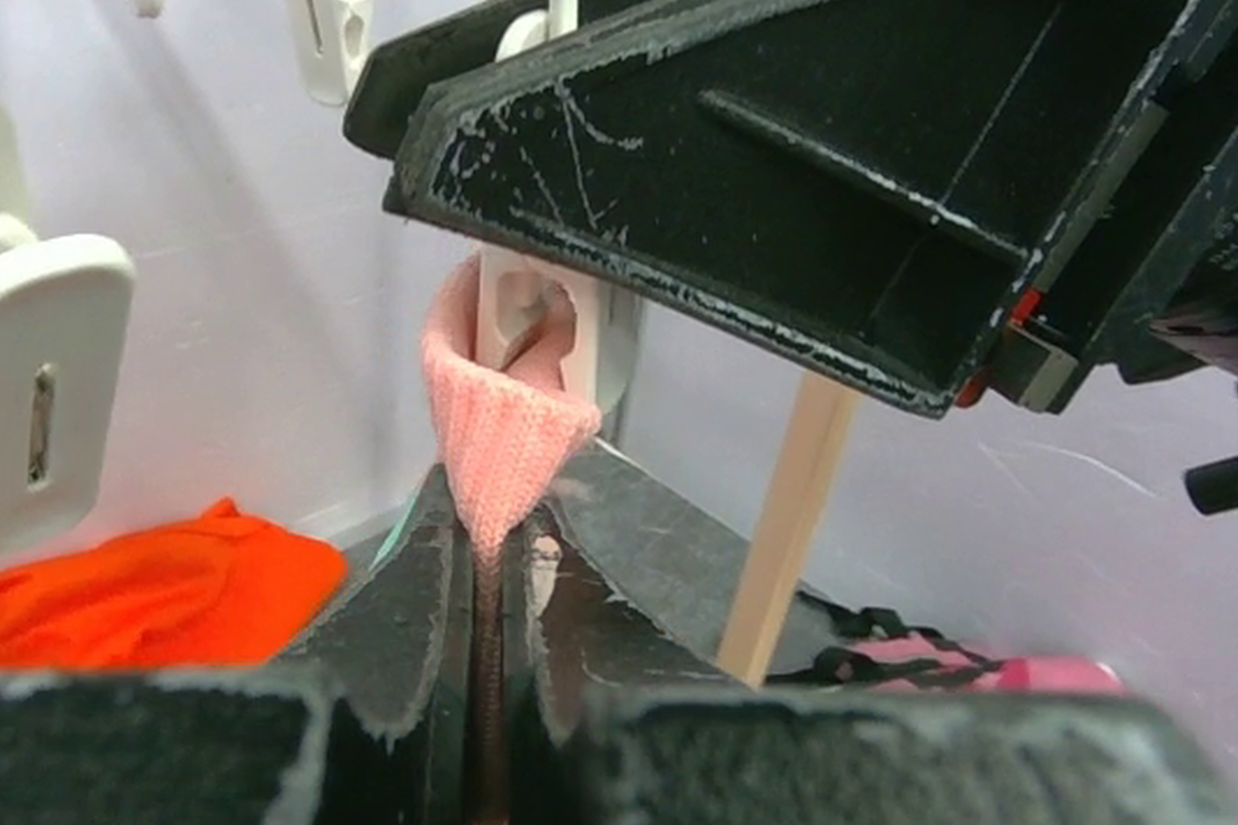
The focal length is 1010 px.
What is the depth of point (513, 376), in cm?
12.3
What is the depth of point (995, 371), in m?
0.138
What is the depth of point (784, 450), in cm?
45.4
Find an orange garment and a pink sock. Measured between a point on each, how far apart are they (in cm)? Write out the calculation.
Orange garment: pixel (193, 592), depth ≈ 60.4 cm
Pink sock: pixel (508, 418), depth ≈ 11.4 cm
Difference in the image plane ≈ 23.1 cm
Depth difference = 60.4 - 11.4 = 49.0 cm
Distance = sqrt(difference in the image plane^2 + depth difference^2) = sqrt(23.1^2 + 49.0^2) = 54.2 cm
